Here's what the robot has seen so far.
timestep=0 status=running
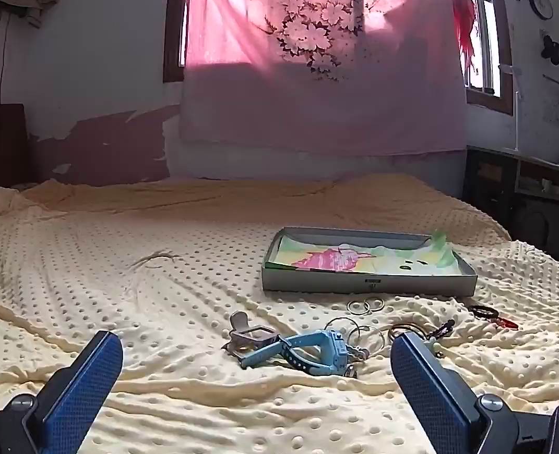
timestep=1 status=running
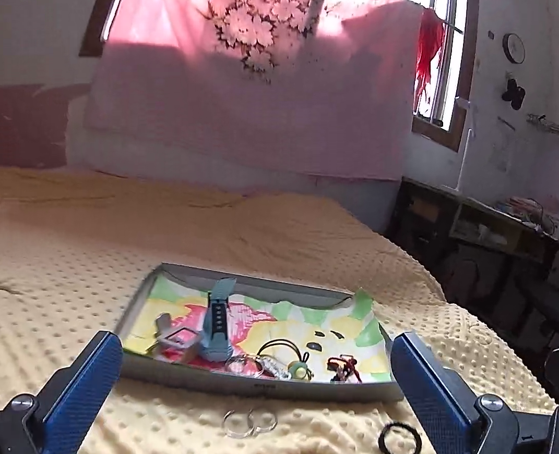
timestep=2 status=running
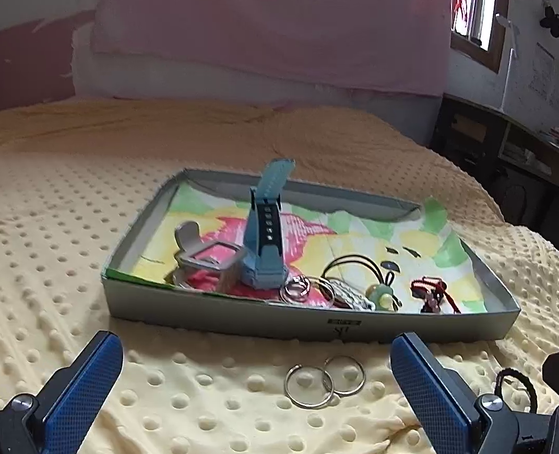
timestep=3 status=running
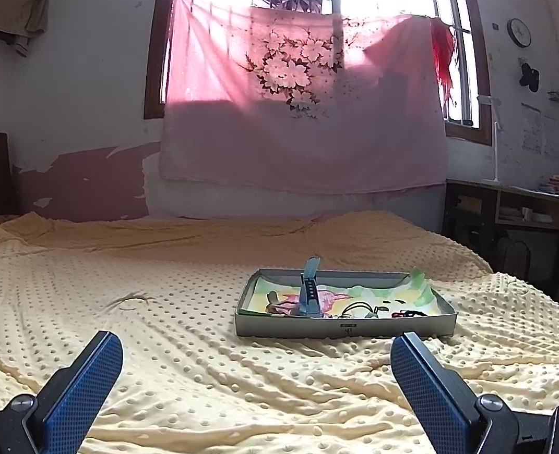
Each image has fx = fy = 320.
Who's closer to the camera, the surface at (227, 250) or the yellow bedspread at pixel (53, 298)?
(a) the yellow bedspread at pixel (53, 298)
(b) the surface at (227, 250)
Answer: (a) the yellow bedspread at pixel (53, 298)
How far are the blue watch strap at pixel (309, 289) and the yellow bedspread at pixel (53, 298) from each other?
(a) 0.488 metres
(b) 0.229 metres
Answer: (a) 0.488 metres
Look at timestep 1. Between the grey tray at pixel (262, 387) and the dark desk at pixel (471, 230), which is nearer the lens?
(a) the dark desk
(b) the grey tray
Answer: (b) the grey tray
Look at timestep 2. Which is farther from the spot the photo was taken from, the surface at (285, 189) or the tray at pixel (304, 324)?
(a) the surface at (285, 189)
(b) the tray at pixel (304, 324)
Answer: (a) the surface at (285, 189)
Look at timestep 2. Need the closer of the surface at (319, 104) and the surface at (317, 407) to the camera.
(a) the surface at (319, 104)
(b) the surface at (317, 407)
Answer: (b) the surface at (317, 407)
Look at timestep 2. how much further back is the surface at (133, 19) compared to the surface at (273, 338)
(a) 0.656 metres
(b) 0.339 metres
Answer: (a) 0.656 metres
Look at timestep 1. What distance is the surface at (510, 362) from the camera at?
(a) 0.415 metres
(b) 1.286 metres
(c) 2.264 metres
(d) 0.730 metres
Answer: (a) 0.415 metres
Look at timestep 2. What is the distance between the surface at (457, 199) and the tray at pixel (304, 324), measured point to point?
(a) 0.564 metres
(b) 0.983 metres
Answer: (a) 0.564 metres
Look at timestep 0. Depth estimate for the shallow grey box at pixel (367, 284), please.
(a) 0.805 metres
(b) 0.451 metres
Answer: (b) 0.451 metres
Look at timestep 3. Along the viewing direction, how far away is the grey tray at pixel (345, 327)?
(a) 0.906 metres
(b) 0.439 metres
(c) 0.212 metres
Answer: (b) 0.439 metres
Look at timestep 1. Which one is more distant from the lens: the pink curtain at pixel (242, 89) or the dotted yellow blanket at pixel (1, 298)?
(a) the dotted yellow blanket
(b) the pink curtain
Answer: (b) the pink curtain
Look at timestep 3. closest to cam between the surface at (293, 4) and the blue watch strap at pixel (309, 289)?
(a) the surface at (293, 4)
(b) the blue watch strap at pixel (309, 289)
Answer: (b) the blue watch strap at pixel (309, 289)
